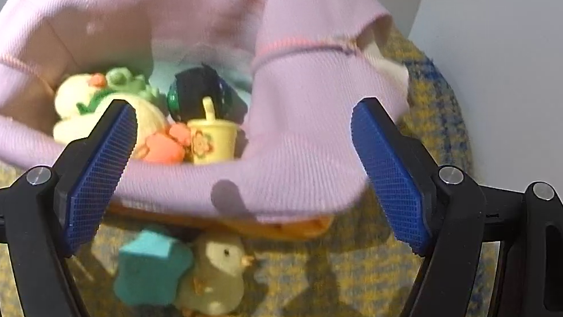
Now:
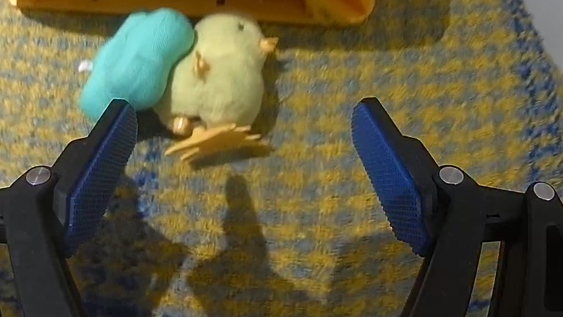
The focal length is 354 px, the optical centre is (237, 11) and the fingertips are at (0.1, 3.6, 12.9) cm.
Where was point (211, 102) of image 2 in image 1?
[207, 304]
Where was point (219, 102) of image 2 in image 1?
[212, 305]
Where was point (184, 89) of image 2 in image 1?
[187, 295]
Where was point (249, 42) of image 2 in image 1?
[233, 263]
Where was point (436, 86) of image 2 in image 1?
[377, 276]
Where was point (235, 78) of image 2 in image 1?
[223, 290]
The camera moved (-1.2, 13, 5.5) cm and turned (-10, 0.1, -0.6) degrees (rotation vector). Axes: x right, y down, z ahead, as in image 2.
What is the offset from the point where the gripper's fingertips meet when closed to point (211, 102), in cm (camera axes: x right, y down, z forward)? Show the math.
Match in image 1: (207, 304)
Lens distortion: too large to triangulate
Estimated depth ≈ 16.6 cm
Right of the camera ≈ -1.3 cm
Down from the camera ≈ 4.4 cm
Offset = (right, down, depth) − fingertips = (-1.3, 4.4, 16.6) − (0.1, 3.6, 12.9) = (-1.4, 0.8, 3.7) cm
Between the fingers? no
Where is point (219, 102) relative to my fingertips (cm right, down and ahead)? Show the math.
Match in image 1: (212, 305)
Lens distortion: too large to triangulate
Estimated depth ≈ 16.6 cm
Right of the camera = (x − centre x) × depth / focal length = (219 − 237) × 16.6 / 354 = -0.8 cm
Down from the camera = (y − centre y) × depth / focal length = (102 − 11) × 16.6 / 354 = 4.3 cm
Offset = (right, down, depth) − fingertips = (-0.8, 4.3, 16.6) − (0.1, 3.6, 12.9) = (-0.9, 0.7, 3.7) cm
Between the fingers? no
